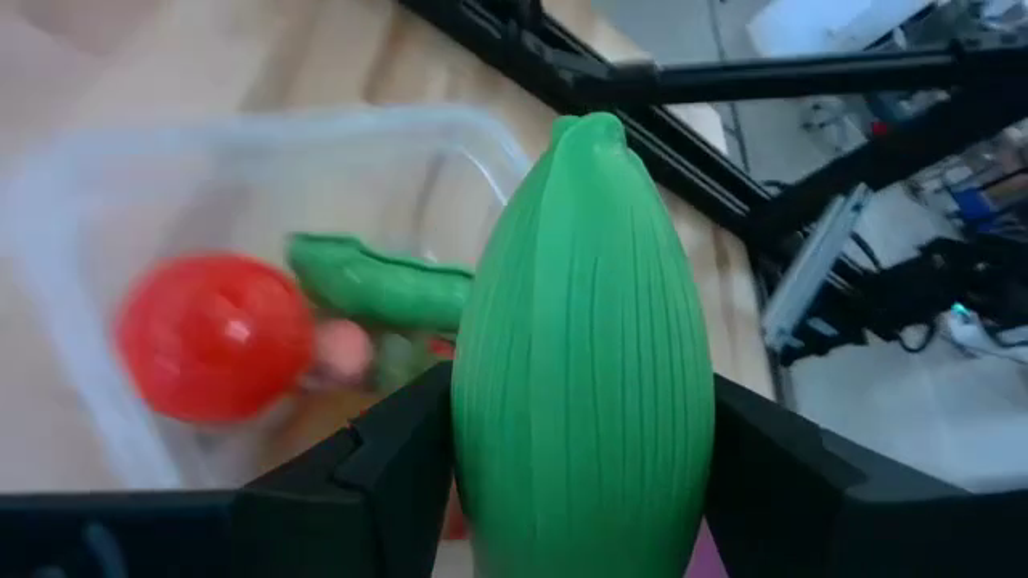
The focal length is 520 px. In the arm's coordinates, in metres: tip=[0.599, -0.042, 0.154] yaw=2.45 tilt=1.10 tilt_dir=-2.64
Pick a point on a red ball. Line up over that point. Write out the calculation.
Red ball: pixel (212, 334)
Going straight down, the gripper lands at: (566, 384)
Gap right in the image ~ -0.063 m
Gap up in the image ~ 0.036 m
Image right, in the arm's axes = (cos(yaw), sin(yaw)) = (cos(2.45), sin(2.45)) = (-0.770, 0.638)
Image up, in the arm's axes = (-sin(yaw), cos(yaw)) = (-0.638, -0.770)
Move = gap right * image right + gap up * image up = -0.063 * (-0.770, 0.638) + 0.036 * (-0.638, -0.770) = (0.026, -0.068) m
Target = tip + move = (0.599, -0.042) + (0.026, -0.068) = (0.625, -0.110) m
Length of the move = sqrt(0.026**2 + (-0.068)**2) = 0.073 m
Lined up before moving (within 0.02 m)? 0.073 >= 0.02, so no
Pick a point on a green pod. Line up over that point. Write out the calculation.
Green pod: pixel (378, 281)
Going straight down, the gripper lands at: (566, 384)
Gap right in the image ~ -0.014 m
Gap up in the image ~ 0.082 m
Image right, in the arm's axes = (cos(yaw), sin(yaw)) = (cos(2.45), sin(2.45)) = (-0.770, 0.638)
Image up, in the arm's axes = (-sin(yaw), cos(yaw)) = (-0.638, -0.770)
Move = gap right * image right + gap up * image up = -0.014 * (-0.770, 0.638) + 0.082 * (-0.638, -0.770) = (-0.042, -0.072) m
Target = tip + move = (0.599, -0.042) + (-0.042, -0.072) = (0.557, -0.114) m
Length of the move = sqrt((-0.042)**2 + (-0.072)**2) = 0.083 m
Lined up before moving (within 0.02 m)? 0.083 >= 0.02, so no
